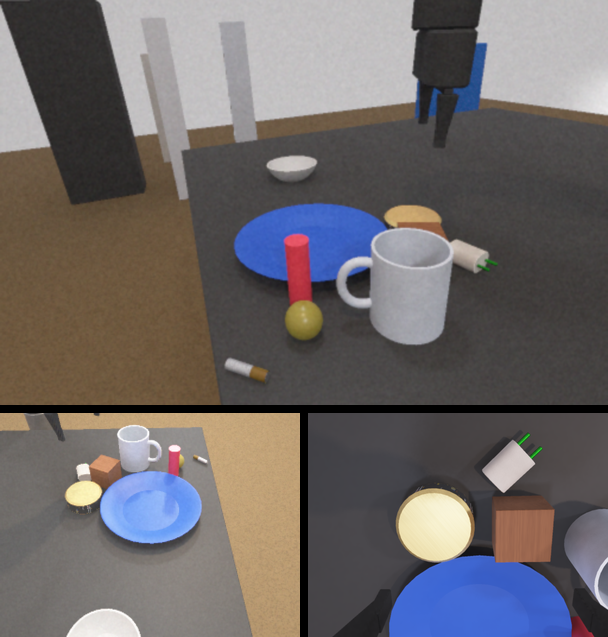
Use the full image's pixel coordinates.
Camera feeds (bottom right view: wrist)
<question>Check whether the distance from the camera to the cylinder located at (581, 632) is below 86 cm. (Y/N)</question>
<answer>Y</answer>
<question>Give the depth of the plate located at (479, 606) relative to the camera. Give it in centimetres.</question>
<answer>Roughly 37.6 cm from the viewpoint.</answer>
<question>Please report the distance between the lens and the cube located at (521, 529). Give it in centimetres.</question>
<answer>28.4 cm or so.</answer>
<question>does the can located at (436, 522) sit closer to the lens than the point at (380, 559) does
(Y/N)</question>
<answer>Y</answer>
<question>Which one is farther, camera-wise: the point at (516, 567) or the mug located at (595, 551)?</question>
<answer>The more distant is the point at (516, 567).</answer>
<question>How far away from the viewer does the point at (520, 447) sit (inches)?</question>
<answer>Estimated at 11.3 in.</answer>
